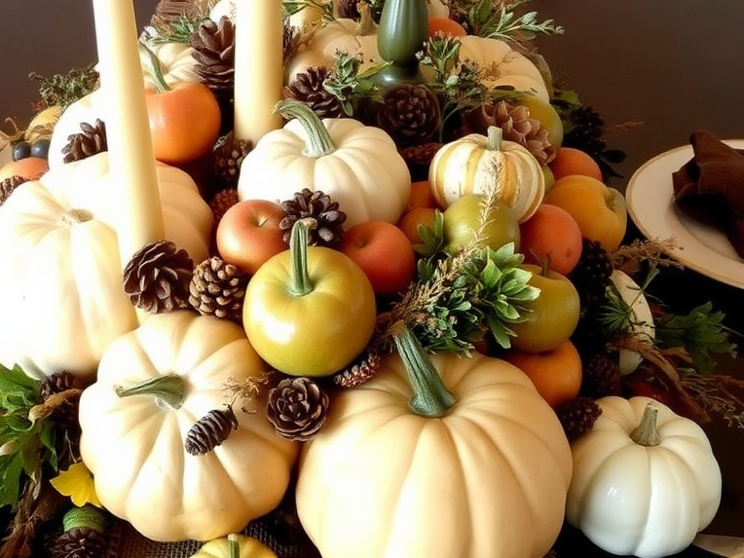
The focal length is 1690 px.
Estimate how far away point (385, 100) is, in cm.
102.5
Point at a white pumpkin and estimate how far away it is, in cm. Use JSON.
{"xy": [65, 266], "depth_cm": 93.1}
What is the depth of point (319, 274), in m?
0.870
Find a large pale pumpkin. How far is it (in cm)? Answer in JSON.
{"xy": [436, 485], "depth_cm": 84.7}
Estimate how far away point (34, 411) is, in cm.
90.9
